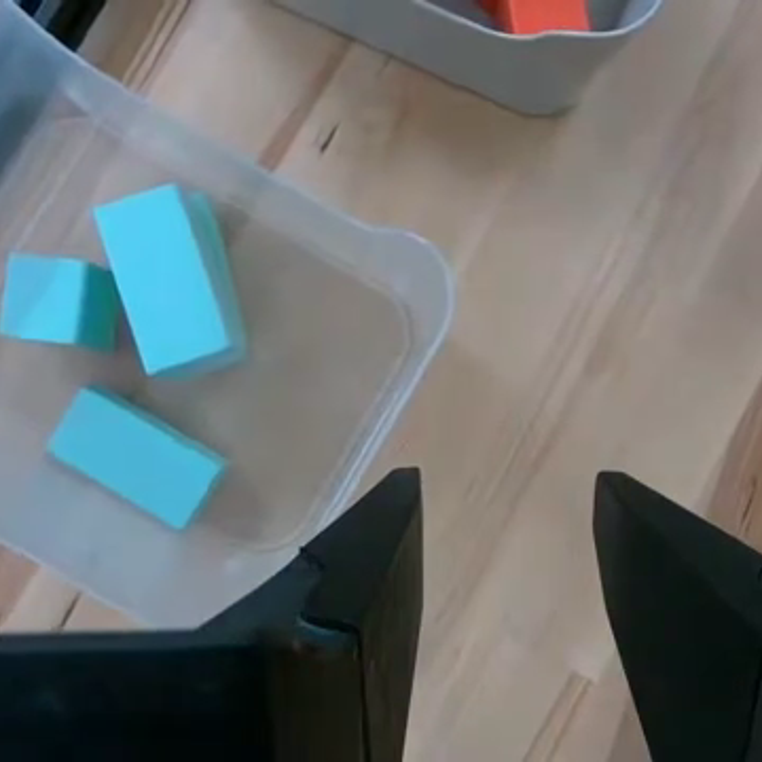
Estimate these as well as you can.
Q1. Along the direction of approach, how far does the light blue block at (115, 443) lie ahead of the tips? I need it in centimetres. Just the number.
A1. 13.7

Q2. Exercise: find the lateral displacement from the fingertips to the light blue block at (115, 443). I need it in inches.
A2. left 5.6

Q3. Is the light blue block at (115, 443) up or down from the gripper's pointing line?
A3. down

